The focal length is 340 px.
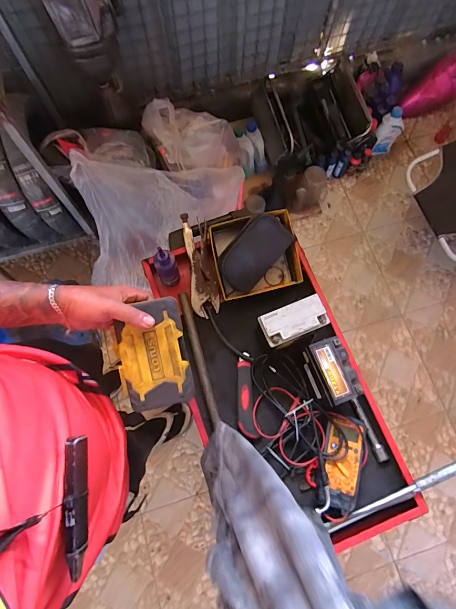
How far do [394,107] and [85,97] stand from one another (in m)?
1.262

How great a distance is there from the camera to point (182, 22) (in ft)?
4.056

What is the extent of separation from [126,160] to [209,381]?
74.7cm

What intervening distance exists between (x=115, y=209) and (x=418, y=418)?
1.353 meters

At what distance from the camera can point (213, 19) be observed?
1.265 metres

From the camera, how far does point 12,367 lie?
37.2cm

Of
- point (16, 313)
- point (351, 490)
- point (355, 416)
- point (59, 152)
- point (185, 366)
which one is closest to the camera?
point (16, 313)

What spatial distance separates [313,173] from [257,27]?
1.940 ft

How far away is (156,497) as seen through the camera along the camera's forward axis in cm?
124.7

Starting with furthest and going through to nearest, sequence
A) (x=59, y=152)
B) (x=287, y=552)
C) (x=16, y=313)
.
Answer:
(x=59, y=152) > (x=16, y=313) > (x=287, y=552)

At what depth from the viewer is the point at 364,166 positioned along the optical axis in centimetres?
161.9

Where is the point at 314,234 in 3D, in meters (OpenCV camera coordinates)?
(0.393, -0.317, 1.552)

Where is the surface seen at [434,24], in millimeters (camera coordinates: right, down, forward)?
(932, -1258, 1546)

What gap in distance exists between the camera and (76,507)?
0.999ft

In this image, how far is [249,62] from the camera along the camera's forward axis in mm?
1452

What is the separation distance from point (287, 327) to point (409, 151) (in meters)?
1.537

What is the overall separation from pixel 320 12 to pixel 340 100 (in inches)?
12.68

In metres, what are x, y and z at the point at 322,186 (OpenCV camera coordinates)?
(0.406, -0.508, 1.476)

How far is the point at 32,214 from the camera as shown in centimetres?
108.8

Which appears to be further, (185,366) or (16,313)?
(185,366)

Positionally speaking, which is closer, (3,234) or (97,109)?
(3,234)

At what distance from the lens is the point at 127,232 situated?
1.145 metres

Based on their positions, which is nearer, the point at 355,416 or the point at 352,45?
the point at 355,416
